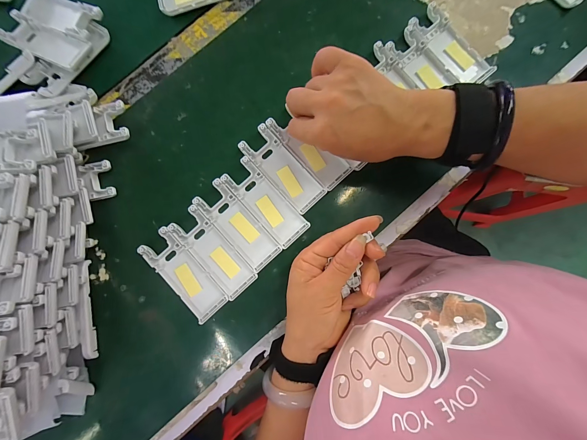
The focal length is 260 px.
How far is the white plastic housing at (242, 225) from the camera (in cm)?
28.0
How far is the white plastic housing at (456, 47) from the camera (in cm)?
29.4
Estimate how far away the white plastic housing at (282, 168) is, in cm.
28.4
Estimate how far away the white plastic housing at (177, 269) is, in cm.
27.7
